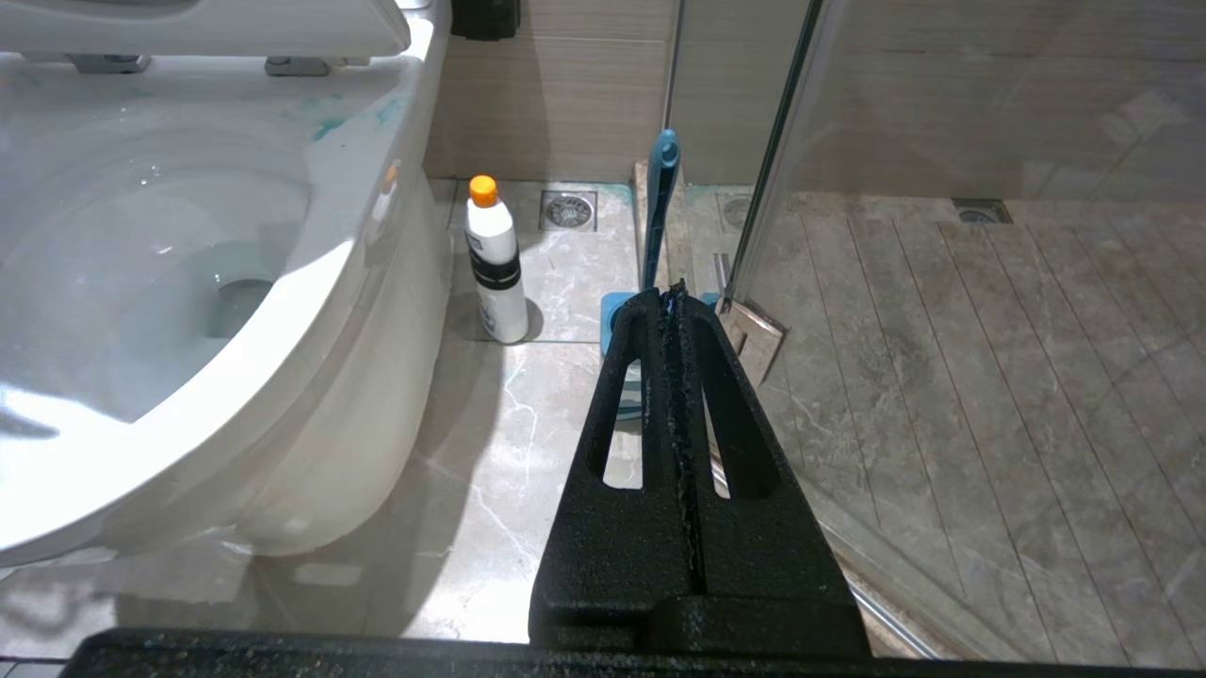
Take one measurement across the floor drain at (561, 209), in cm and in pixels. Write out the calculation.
Real size ≈ 9.4 cm
Endpoints: (542, 209), (595, 211)
Size in pixels = √((595 − 542)² + (211 − 209)²) = 53 px
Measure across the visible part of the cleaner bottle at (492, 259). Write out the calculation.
Real size ≈ 6.1 cm
Endpoints: (471, 263), (518, 255)
Size in pixels = √((518 − 471)² + (263 − 255)²) = 48 px
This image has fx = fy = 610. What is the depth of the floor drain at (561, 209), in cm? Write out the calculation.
Depth = focal length × real size / size in pixels = 610 × 9.4 / 53 = 108.2 cm
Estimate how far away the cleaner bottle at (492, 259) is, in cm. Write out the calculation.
Depth = focal length × real size / size in pixels = 610 × 6.1 / 48 = 77.5 cm
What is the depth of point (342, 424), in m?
0.600
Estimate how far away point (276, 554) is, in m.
0.699
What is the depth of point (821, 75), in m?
0.363
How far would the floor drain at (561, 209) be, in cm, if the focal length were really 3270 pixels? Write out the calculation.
Depth = focal length × real size / size in pixels = 3270 × 9.4 / 53 = 580.0 cm
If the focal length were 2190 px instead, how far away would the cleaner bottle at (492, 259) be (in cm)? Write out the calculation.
Depth = focal length × real size / size in pixels = 2190 × 6.1 / 48 = 278.3 cm
